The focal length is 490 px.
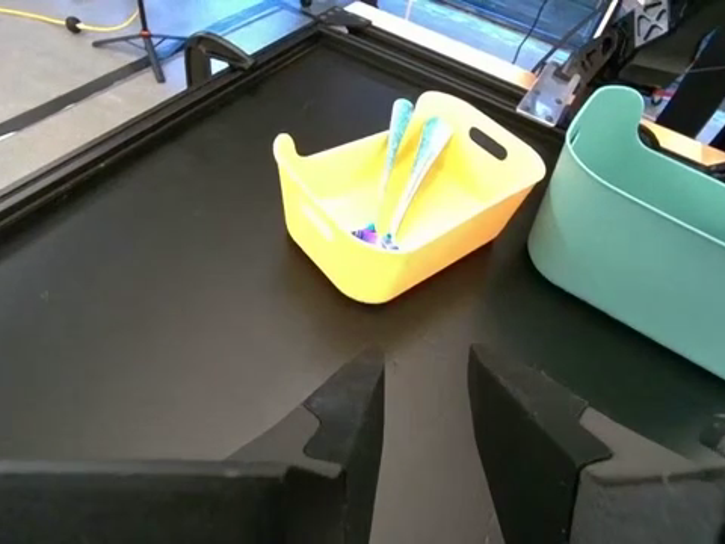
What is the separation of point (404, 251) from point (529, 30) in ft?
9.997

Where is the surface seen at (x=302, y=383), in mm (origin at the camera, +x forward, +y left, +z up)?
(315, 38, -71)

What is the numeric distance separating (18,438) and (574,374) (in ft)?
1.167

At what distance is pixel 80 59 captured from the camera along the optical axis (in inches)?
78.91

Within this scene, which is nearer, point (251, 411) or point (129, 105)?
point (251, 411)

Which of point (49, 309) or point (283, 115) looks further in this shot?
point (283, 115)

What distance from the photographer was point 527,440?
0.234 feet

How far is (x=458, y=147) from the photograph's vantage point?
0.461 meters

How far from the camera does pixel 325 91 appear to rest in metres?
0.563

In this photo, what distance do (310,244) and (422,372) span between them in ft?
0.408

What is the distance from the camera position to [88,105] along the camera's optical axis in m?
1.820

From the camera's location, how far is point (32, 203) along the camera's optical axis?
1.223 feet

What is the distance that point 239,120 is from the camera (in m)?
0.498

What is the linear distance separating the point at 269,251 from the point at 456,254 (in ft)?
0.485

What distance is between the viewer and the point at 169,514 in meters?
0.036

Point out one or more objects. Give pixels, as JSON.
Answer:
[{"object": "yellow tray", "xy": [343, 227]}]

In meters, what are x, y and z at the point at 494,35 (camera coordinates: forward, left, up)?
(2.794, -0.764, 1.365)

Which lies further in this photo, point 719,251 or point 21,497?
point 719,251
